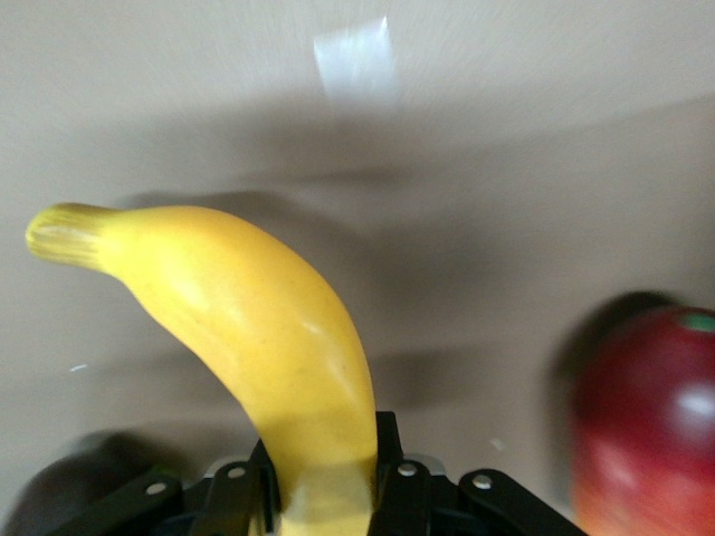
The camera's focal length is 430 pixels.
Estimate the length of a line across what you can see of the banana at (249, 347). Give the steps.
Real span ≈ 10.2 cm
Edge pixels: (128, 210), (373, 487)
Span in pixels = √((373 - 128)² + (487 - 210)²) = 370 px
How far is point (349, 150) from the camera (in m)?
0.147
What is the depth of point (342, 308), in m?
0.116
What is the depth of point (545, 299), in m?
0.171
